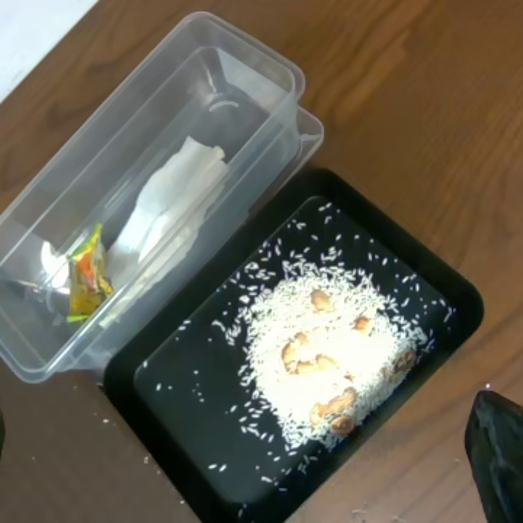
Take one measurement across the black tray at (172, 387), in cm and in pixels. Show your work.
Physical size ≈ 28.6 cm
Opposite edges: (166, 472), (405, 233)
Size in pixels = √((405 − 166)² + (472 − 233)²) = 338 px
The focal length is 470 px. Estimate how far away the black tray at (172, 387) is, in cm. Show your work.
Depth = focal length × physical size ÷ size in pixels = 470 × 28.6 ÷ 338 = 39.8 cm
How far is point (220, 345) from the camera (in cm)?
42.2
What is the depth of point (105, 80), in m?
0.539
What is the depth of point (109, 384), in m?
0.417
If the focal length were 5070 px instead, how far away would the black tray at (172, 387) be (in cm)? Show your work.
Depth = focal length × physical size ÷ size in pixels = 5070 × 28.6 ÷ 338 = 429.0 cm
